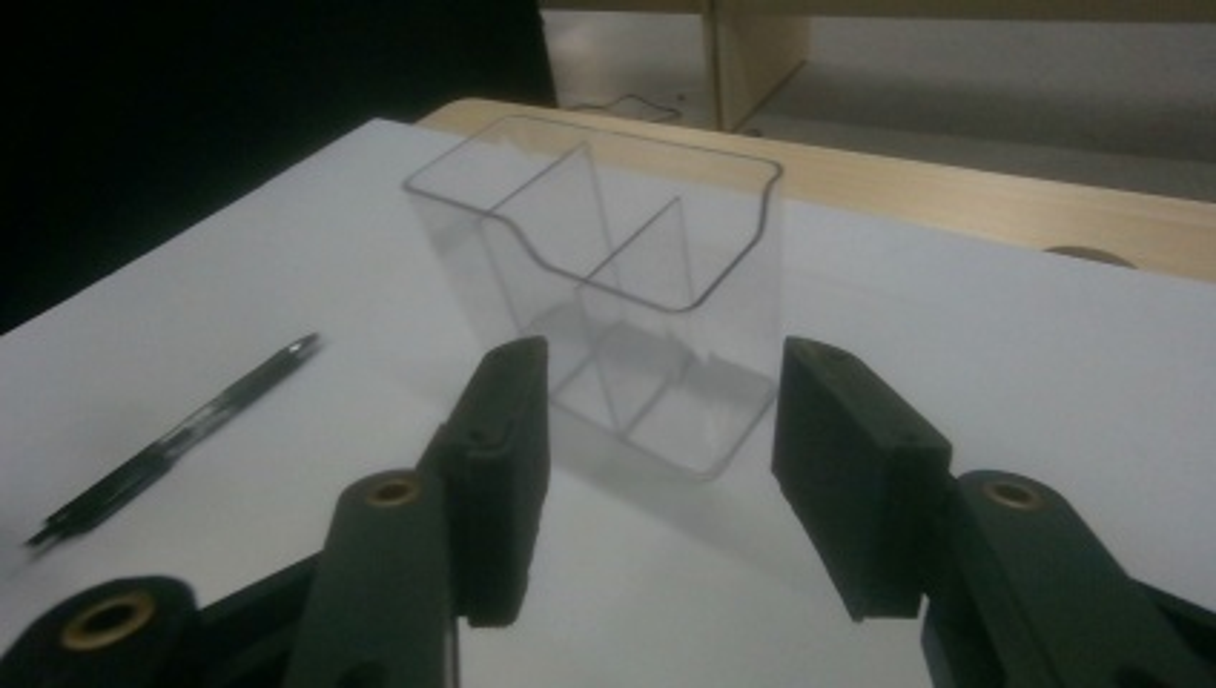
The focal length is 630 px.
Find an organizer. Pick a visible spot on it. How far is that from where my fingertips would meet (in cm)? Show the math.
Where the fingertips would meet: at (656, 380), depth ~ 11.2 cm
Organizer: at (529, 204), depth ~ 24.5 cm
Ahead = object depth - fingertip depth = 24.5 - 11.2 = 13.3 cm
Right of the fingertips ~ -3.9 cm
Down from the fingertips ~ -6.1 cm
Total distance = sqrt(ahead**2 + right**2 + down**2) = sqrt(13.3**2 + (-3.9)**2 + (-6.1)**2) = 15.1 cm
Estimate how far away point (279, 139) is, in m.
1.030
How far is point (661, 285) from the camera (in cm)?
23.5
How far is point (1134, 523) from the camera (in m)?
0.195
